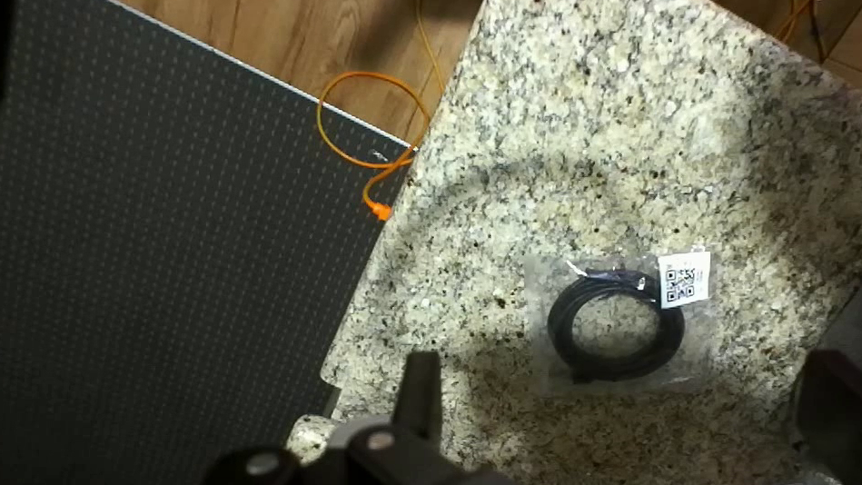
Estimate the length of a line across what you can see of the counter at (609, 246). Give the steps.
True span ≈ 43.8 cm
Edge pixels: (415, 160), (816, 339)
Span in the image = √((816 - 415)² + (339 - 160)²) = 439 px
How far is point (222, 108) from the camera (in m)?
1.461
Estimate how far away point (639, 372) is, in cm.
68.4
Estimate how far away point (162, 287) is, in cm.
167.4
